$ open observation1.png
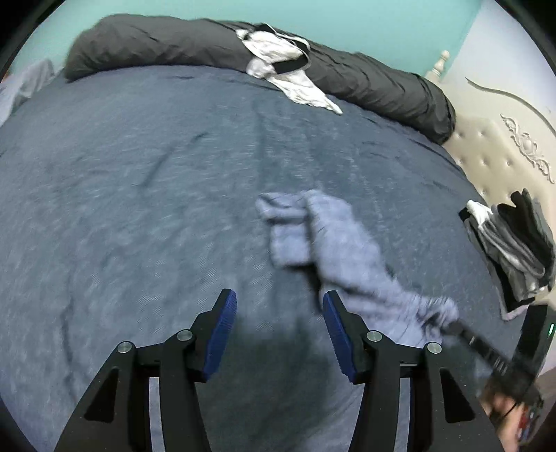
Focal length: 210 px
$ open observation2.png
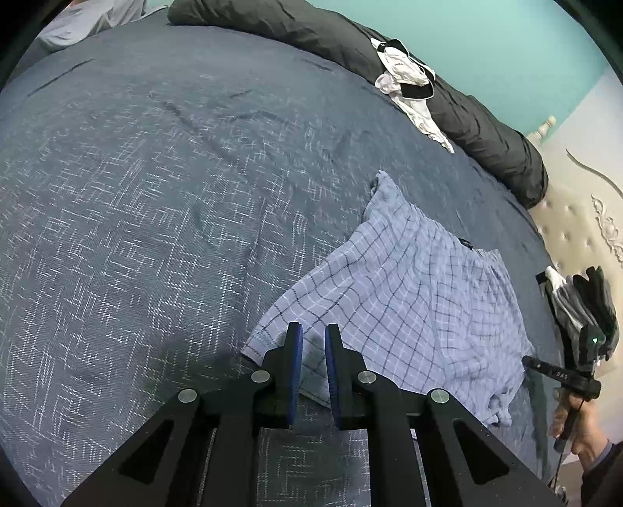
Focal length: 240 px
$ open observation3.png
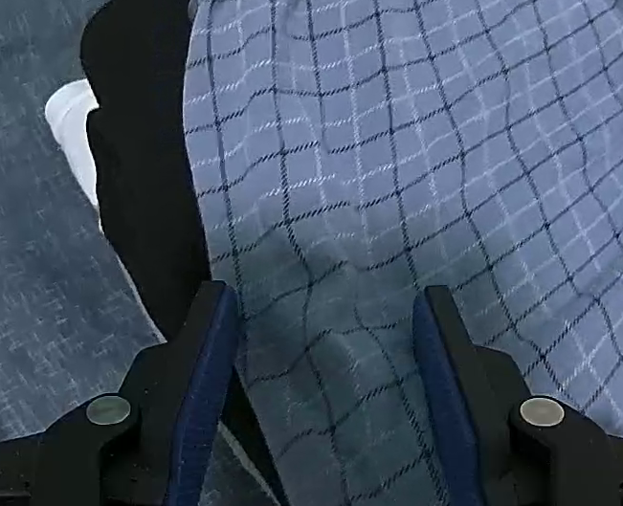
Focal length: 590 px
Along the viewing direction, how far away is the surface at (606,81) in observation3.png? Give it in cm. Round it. 15
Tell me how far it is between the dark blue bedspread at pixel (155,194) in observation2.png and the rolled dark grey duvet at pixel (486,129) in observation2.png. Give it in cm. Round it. 109
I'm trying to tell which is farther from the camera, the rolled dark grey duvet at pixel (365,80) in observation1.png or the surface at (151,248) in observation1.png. rolled dark grey duvet at pixel (365,80) in observation1.png
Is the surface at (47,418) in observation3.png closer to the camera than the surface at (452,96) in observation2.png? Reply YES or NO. YES
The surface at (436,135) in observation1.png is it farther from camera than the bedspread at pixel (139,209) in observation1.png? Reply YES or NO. YES
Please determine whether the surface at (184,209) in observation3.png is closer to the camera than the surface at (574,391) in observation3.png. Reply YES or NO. NO
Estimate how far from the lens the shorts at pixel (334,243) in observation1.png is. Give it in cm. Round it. 19
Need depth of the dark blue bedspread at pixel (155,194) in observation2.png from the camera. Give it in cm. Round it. 13
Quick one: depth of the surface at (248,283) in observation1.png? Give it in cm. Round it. 19
